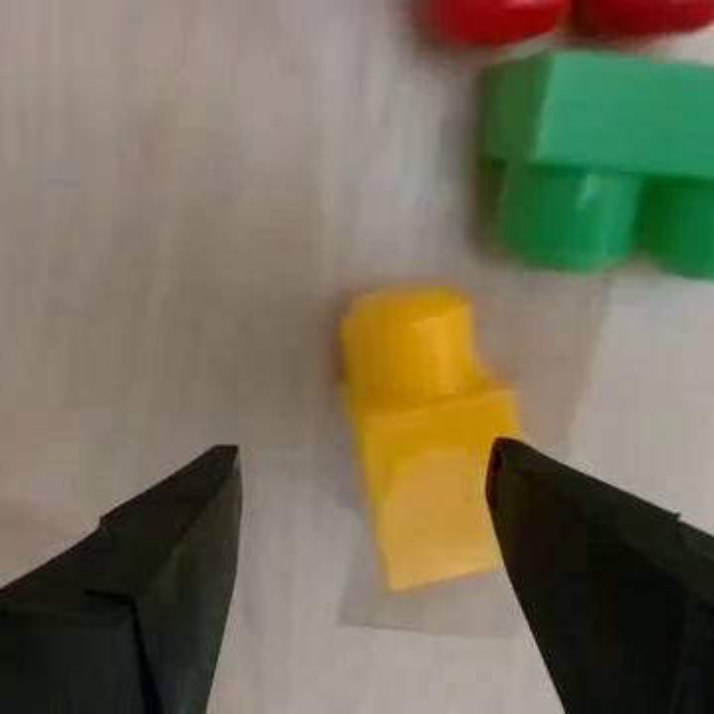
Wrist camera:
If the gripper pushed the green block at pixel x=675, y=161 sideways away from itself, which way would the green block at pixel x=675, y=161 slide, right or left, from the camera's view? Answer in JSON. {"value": "right"}
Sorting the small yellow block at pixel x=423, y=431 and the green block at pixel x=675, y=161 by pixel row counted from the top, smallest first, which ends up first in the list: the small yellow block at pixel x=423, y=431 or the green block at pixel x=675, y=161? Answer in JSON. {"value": "the green block"}
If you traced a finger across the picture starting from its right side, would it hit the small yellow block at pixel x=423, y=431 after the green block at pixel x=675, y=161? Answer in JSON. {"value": "yes"}
